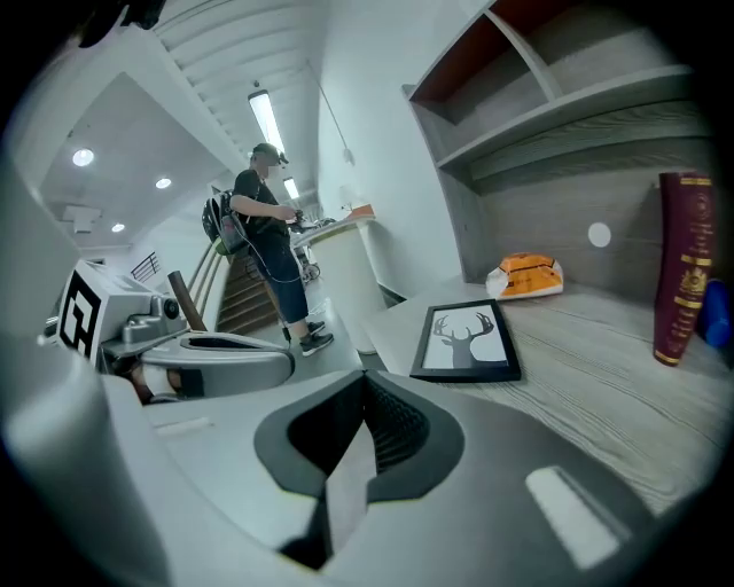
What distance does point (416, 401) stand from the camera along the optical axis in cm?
6.5

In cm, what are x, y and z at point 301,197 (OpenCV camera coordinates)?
(-153.0, -213.5, 356.3)

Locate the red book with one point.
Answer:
(684,265)

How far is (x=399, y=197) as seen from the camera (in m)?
0.846

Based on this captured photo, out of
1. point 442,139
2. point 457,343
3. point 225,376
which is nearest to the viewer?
point 225,376

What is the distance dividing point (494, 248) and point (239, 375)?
0.619 m

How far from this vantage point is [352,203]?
1.364 meters

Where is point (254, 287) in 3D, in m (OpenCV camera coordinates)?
(-1.893, -0.055, 2.587)

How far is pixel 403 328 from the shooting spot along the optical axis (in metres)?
0.380

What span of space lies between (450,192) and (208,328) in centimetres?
321.4

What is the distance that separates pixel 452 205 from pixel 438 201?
244 millimetres

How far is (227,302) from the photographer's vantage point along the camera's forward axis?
2.533 metres

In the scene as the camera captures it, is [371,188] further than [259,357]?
Yes

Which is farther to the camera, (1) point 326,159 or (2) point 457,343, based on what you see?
(1) point 326,159

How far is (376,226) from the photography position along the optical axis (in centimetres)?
131.5

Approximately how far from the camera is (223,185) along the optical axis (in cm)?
300.5

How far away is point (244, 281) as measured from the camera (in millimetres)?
2686

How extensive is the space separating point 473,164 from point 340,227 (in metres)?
0.573
